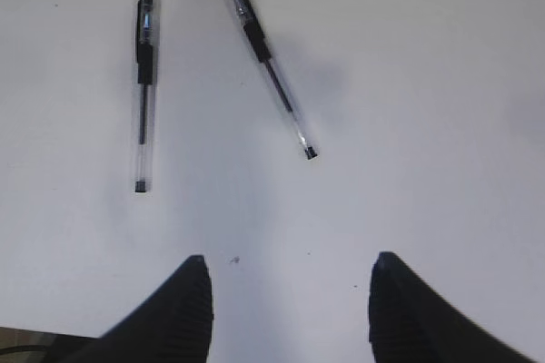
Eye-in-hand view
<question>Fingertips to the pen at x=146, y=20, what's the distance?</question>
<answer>0.281 meters</answer>
